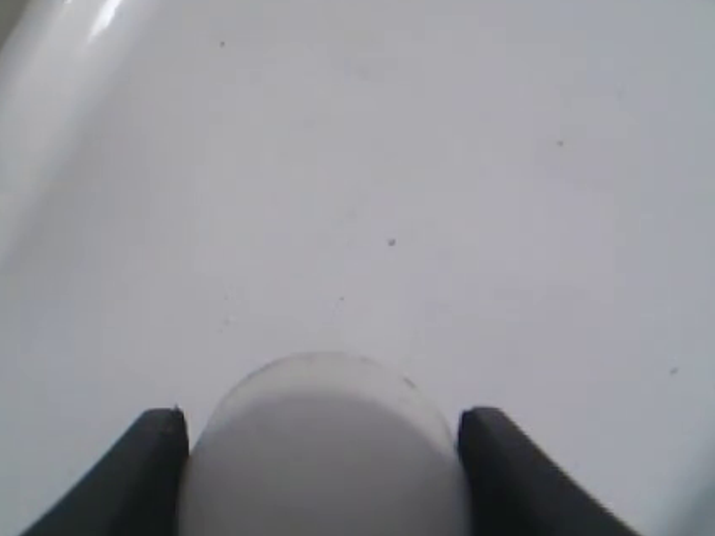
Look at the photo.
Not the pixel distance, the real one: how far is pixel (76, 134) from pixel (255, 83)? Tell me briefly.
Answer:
Around 1.7 in.
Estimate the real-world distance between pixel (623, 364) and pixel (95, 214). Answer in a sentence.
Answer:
They're about 4.8 in apart.
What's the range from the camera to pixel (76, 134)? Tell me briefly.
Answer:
Depth: 7.2 in.
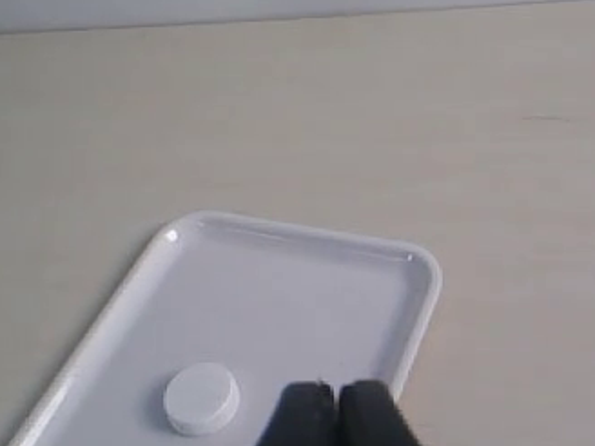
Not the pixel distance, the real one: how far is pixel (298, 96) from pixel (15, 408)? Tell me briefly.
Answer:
Around 11.9 in.
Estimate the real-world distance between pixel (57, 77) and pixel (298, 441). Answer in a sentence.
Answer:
They're about 28.5 in apart.
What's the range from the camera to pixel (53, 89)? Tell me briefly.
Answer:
Depth: 30.1 in.
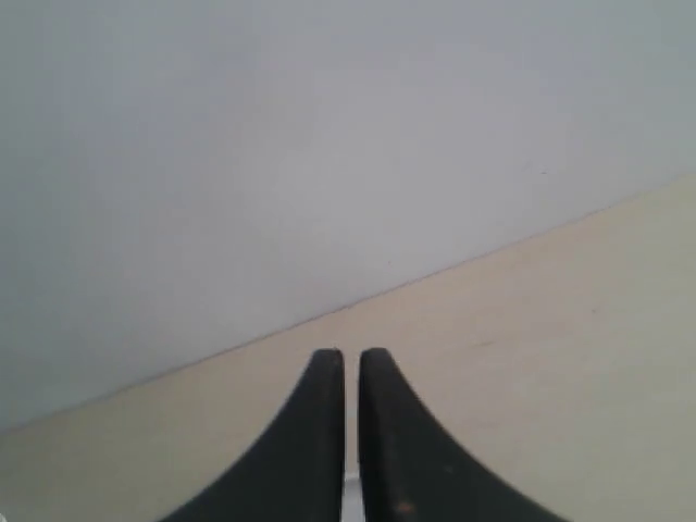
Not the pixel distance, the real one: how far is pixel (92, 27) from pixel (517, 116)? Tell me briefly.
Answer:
Around 17.1 in.
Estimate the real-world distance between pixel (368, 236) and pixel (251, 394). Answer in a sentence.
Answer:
They're about 10.0 in apart.
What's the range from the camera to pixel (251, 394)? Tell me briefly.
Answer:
Depth: 27.3 in.
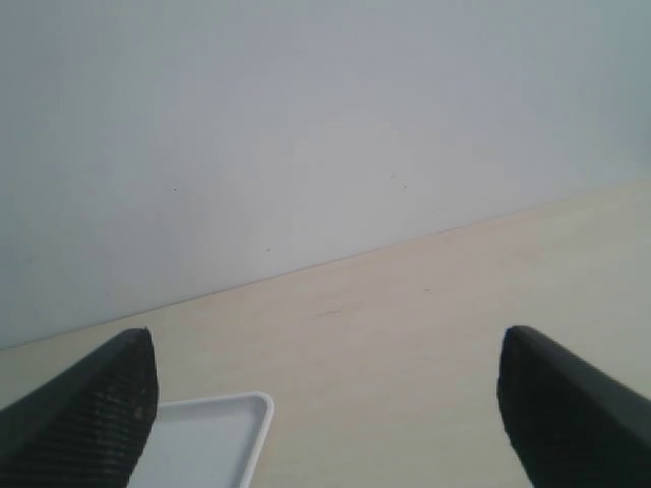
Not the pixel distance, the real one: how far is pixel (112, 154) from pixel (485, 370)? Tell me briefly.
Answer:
Around 20.5 in.
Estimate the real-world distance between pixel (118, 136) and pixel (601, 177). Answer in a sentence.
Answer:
They're about 25.5 in apart.
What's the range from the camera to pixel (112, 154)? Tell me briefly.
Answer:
Depth: 26.0 in.
